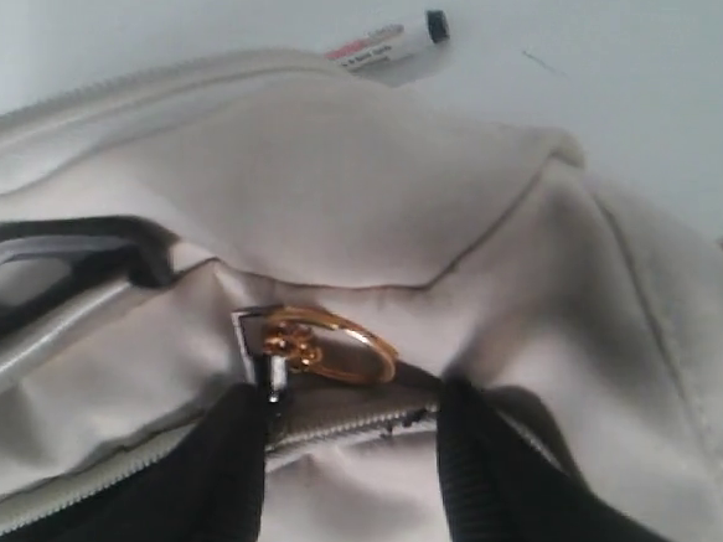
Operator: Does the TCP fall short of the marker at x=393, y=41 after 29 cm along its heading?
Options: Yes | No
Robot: No
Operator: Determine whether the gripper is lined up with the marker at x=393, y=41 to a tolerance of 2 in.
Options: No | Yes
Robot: No
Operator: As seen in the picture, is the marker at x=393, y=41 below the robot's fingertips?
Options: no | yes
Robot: no
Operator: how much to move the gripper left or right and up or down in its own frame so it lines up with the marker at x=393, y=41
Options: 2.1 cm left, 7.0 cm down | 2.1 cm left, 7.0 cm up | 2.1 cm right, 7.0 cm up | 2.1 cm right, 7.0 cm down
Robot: 2.1 cm right, 7.0 cm up
